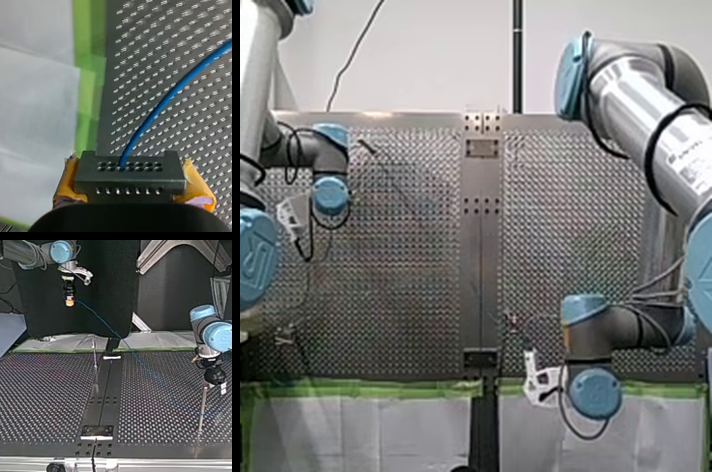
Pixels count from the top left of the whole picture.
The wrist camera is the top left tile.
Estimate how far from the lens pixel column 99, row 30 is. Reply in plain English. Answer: Around 17.8in.
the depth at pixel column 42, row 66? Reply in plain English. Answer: 20.2in or so.
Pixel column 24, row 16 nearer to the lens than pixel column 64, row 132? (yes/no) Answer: Yes
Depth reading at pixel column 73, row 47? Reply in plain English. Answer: It's about 18.8in away.
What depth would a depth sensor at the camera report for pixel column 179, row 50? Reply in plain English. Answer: Estimated at 16.9in.
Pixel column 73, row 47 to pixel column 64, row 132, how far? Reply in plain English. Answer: Close to 6.5in.
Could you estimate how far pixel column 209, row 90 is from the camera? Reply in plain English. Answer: About 17.4in.
